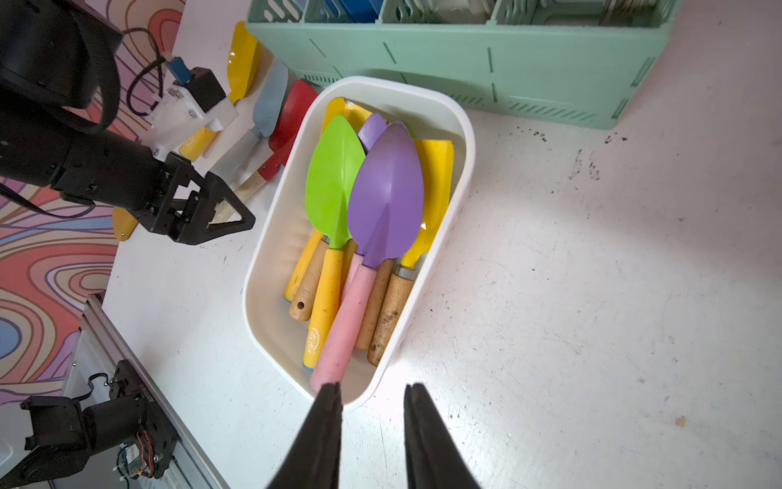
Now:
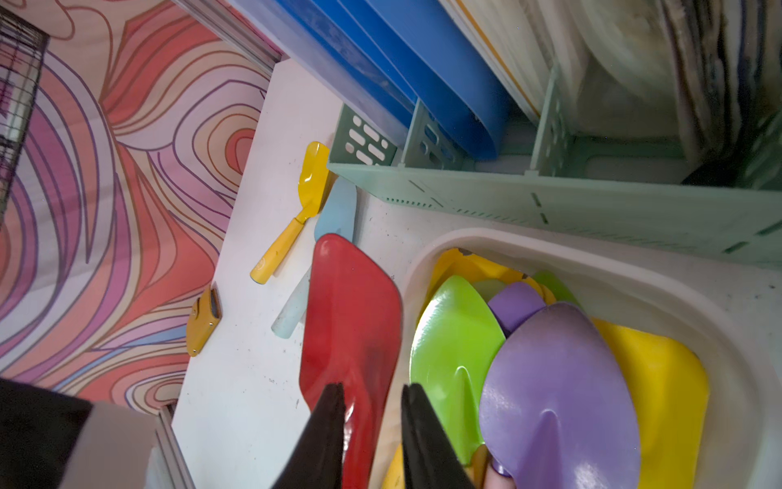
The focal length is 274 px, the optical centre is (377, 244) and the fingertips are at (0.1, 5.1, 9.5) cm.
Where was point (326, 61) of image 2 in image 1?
out of view
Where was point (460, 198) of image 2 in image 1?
[348, 60]
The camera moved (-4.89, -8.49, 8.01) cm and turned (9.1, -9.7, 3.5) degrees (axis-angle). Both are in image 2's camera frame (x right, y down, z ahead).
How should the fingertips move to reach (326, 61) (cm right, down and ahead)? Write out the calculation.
Match in image 1: out of view, so can't triangulate
Depth by eye ≈ 16.9 cm
Right of the camera ≈ -3.2 cm
Down from the camera ≈ -10.5 cm
From the fingertips = (right, down, depth) − fingertips = (-3.2, -10.5, 16.9) − (0.1, 5.1, 9.5) = (-3.3, -15.6, 7.4) cm
Between the fingers? no
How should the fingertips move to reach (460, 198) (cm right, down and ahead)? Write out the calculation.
Match in image 1: (348, 60)
Lens distortion: small, but non-square pixels can throw off triangulation
Depth by eye ≈ 20.1 cm
Right of the camera ≈ 6.1 cm
Down from the camera ≈ -3.1 cm
From the fingertips = (right, down, depth) − fingertips = (6.1, -3.1, 20.1) − (0.1, 5.1, 9.5) = (6.0, -8.2, 10.6) cm
Between the fingers? no
